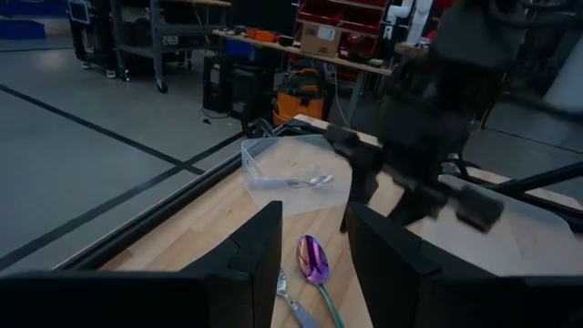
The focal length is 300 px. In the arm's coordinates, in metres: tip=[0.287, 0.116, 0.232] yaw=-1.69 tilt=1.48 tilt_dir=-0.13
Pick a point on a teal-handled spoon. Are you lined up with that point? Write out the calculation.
Teal-handled spoon: at (312, 260)
Spot straight below the gripper: below the image
Error right in the image ≈ 0.048 m
Error up in the image ≈ 0.199 m
Image right, in the arm's axes = (cos(yaw), sin(yaw)) = (cos(-1.69), sin(-1.69)) = (-0.119, -0.993)
Image up, in the arm's axes = (-sin(yaw), cos(yaw)) = (0.993, -0.119)
Move = error right * image right + error up * image up = 0.048 * (-0.119, -0.993) + 0.199 * (0.993, -0.119) = (0.192, -0.071) m
New position = tip + move = (0.287, 0.116) + (0.192, -0.071) = (0.479, 0.045) m
Length of the move = sqrt(0.192^2 + (-0.071)^2) = 0.205 m
Lined up (within 0.02 m)? 0.205 >= 0.02, so no
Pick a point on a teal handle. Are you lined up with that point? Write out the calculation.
Teal handle: at (321, 286)
Spot straight below the gripper: below the image
Error right in the image ≈ 0.060 m
Error up in the image ≈ 0.175 m
Image right, in the arm's axes = (cos(yaw), sin(yaw)) = (cos(-1.69), sin(-1.69)) = (-0.119, -0.993)
Image up, in the arm's axes = (-sin(yaw), cos(yaw)) = (0.993, -0.119)
Move = error right * image right + error up * image up = 0.060 * (-0.119, -0.993) + 0.175 * (0.993, -0.119) = (0.167, -0.080) m
New position = tip + move = (0.287, 0.116) + (0.167, -0.080) = (0.454, 0.036) m
Length of the move = sqrt(0.167^2 + (-0.080)^2) = 0.185 m
Lined up (within 0.02 m)? 0.185 >= 0.02, so no
